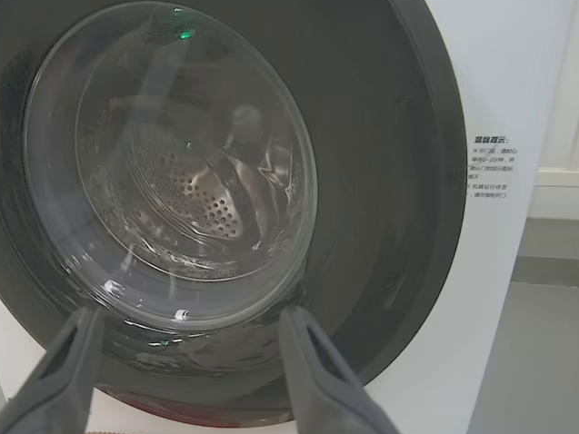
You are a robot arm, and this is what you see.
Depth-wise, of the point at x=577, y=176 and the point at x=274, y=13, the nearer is the point at x=274, y=13.
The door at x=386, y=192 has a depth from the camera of 312 mm.
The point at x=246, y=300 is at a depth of 423 mm.
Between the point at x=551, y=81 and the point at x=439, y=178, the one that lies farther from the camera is the point at x=551, y=81.
